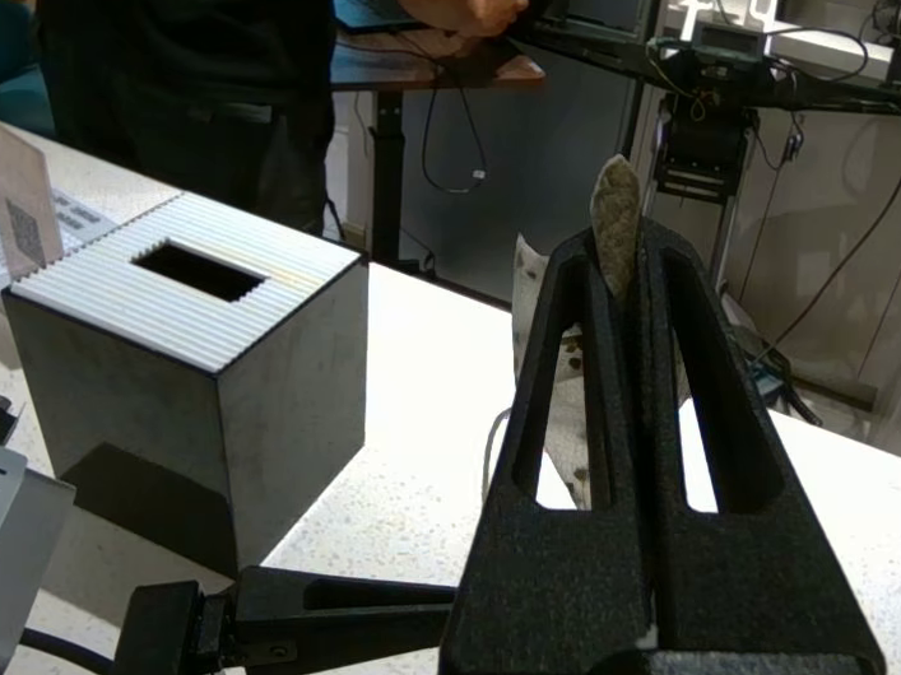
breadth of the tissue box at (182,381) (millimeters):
218
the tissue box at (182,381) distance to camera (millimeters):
393
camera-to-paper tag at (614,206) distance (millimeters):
123
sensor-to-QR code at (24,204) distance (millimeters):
569
